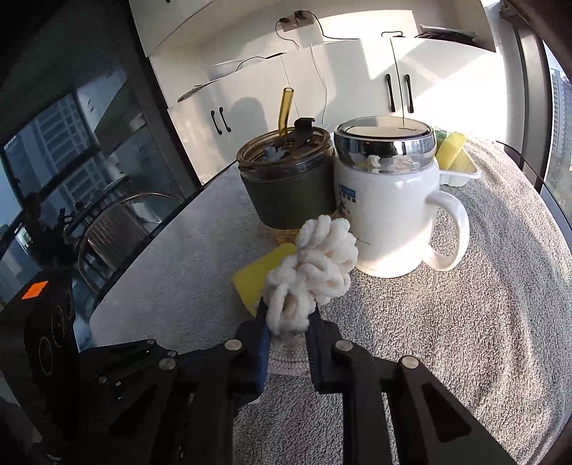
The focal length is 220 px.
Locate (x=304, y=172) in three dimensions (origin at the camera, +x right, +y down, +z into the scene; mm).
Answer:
(14, -58, 159)

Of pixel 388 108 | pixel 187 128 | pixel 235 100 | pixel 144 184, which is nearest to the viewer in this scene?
pixel 388 108

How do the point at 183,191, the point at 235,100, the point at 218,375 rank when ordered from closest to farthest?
the point at 218,375 < the point at 235,100 < the point at 183,191

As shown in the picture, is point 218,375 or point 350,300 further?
point 350,300

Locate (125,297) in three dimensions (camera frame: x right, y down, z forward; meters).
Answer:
(-0.244, 0.075, 0.261)

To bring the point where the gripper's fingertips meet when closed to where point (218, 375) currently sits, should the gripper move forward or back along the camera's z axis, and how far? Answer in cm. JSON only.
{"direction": "back", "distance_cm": 6.8}

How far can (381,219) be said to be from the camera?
138mm

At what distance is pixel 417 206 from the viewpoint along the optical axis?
0.411 feet

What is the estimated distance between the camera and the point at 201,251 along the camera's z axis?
0.926 ft

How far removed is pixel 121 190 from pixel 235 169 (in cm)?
184.9

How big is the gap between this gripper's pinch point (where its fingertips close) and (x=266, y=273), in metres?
0.06

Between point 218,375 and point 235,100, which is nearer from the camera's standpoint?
point 218,375

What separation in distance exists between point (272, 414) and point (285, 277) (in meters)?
0.11

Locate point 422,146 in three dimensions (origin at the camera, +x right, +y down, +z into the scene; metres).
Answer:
(0.083, -0.062, 0.105)

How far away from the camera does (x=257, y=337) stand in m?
0.08

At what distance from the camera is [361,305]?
0.17 m

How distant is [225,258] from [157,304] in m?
0.11

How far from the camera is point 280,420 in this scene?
0.12m

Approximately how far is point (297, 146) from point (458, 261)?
16.0 cm

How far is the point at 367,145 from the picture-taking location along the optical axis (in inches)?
4.57

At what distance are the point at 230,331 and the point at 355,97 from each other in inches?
29.23

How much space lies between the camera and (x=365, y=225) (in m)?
0.15

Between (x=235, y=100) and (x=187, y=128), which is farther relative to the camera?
(x=187, y=128)

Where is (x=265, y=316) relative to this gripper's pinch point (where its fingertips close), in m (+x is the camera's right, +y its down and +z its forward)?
(-0.011, -0.006, -0.034)

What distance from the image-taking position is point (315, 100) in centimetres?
64.1

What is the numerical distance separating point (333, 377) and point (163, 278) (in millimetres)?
271

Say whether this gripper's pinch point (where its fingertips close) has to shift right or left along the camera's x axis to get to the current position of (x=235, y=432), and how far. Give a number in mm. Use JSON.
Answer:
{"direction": "left", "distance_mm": 38}
